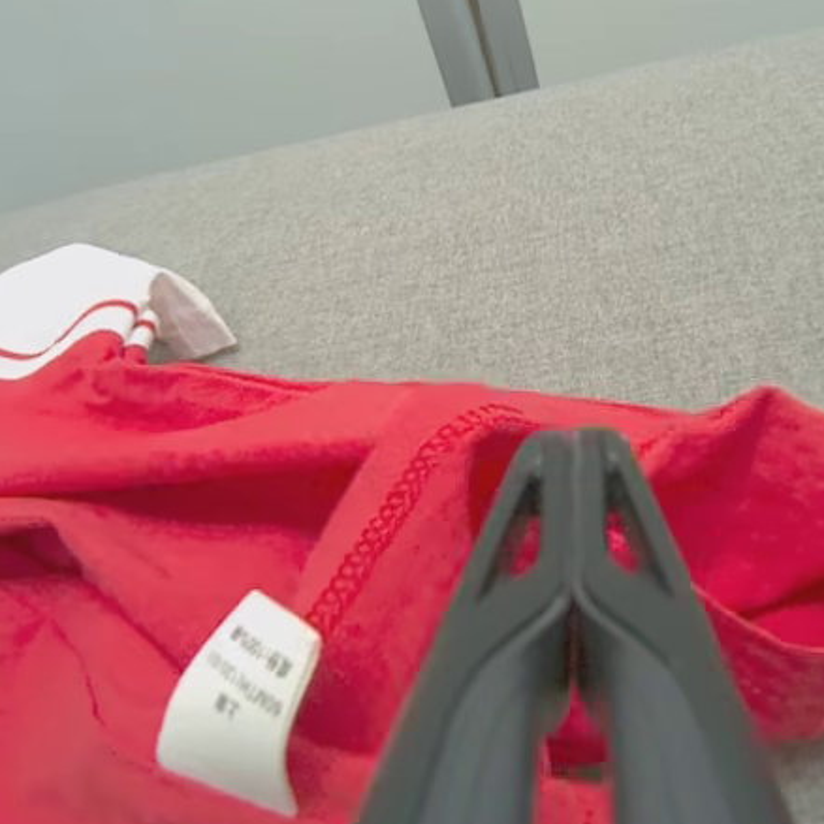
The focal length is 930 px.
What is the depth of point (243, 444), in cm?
20.8
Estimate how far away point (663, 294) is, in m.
0.28
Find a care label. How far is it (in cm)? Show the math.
Pixel: (217, 745)
Opposite edges: (219, 788), (289, 611)
Apparent span = sqrt((289 - 219)^2 + (788 - 611)^2) = 190 px
True span ≈ 2.8 cm
Depth = focal length * true span / apparent span = 930 * 2.8 / 190 = 13.7 cm
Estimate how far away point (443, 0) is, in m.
0.70
